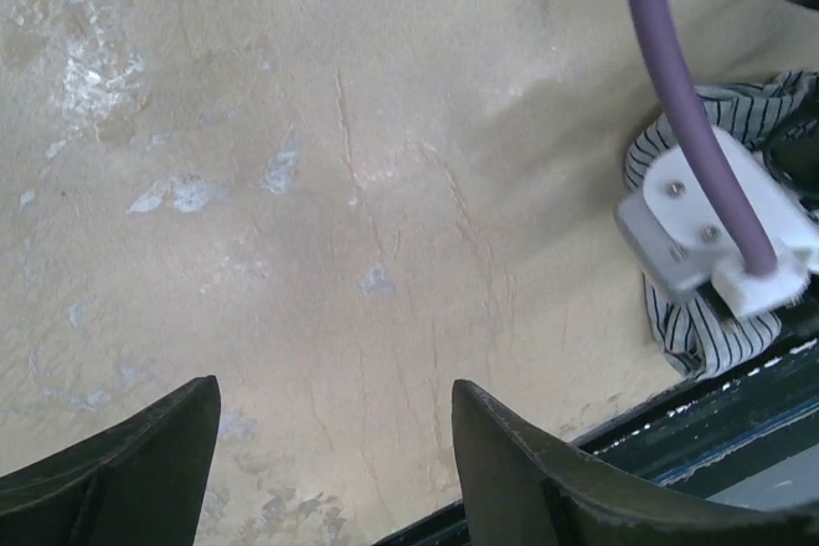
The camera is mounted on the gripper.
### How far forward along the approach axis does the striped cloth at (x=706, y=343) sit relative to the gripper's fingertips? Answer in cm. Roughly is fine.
About 9 centimetres along the axis.

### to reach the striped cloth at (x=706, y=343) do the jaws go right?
Yes

